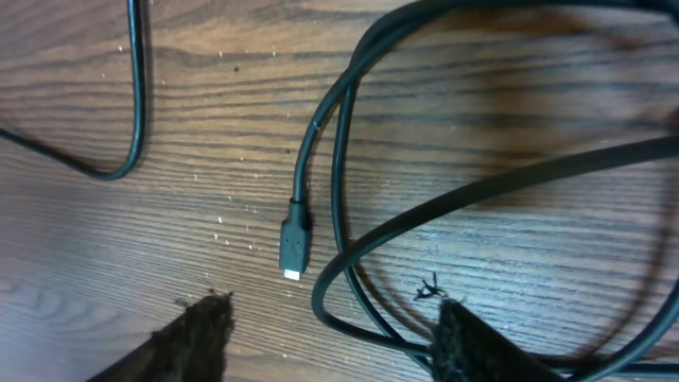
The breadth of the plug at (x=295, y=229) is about 1.3 centimeters.
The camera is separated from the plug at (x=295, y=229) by 14.3 centimeters.
